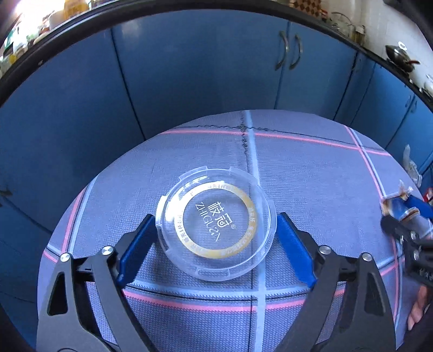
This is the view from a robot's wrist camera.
Question: ok so the blue-grey checked mat at (x=310, y=168) and the surface at (x=214, y=35), which one is further away from the camera in this shot
Options: the surface at (x=214, y=35) | the blue-grey checked mat at (x=310, y=168)
Answer: the surface at (x=214, y=35)

Question: Find the real distance, not the image one, between the blue-grey checked mat at (x=310, y=168) and the surface at (x=199, y=56).
Options: 243 millimetres | 513 millimetres
Answer: 243 millimetres

Question: checking depth order, the surface at (x=249, y=87) or the surface at (x=143, y=122) nearer the camera?
Options: the surface at (x=249, y=87) | the surface at (x=143, y=122)
Answer: the surface at (x=143, y=122)

Question: Could you work out the distance between the surface at (x=343, y=203) and the surface at (x=143, y=122)?
Options: 444 millimetres | 313 millimetres
Answer: 313 millimetres

Question: Checking: how far is the surface at (x=343, y=203) from my camera right now?
Options: 59 millimetres | 122 millimetres
Answer: 122 millimetres

Question: Distance of the surface at (x=199, y=56) from the lens?
Options: 33 millimetres | 120 millimetres | 63 millimetres | 230 millimetres
Answer: 230 millimetres

Question: Depth estimate for the surface at (x=297, y=103), please.
Options: 2183 millimetres | 240 millimetres | 502 millimetres | 1046 millimetres
Answer: 502 millimetres

Question: In the actual world, the surface at (x=297, y=103) is how far from the surface at (x=214, y=35)?
Options: 67 millimetres | 412 millimetres | 225 millimetres | 122 millimetres
Answer: 412 millimetres

